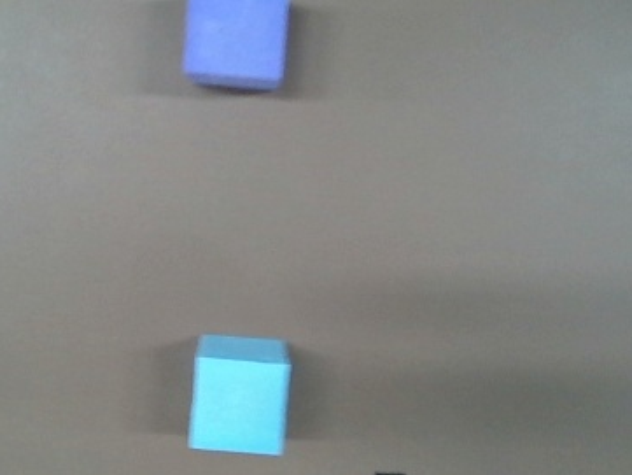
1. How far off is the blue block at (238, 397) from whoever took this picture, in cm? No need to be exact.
Looks like 43 centimeters.
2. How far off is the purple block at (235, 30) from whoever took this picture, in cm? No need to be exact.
Looks like 41 centimeters.
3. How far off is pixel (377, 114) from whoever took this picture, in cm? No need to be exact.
Looks like 48 centimeters.
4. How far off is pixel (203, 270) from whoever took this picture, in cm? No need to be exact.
Looks like 48 centimeters.
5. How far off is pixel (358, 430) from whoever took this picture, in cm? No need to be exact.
Looks like 50 centimeters.
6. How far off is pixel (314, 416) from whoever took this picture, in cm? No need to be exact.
Looks like 50 centimeters.
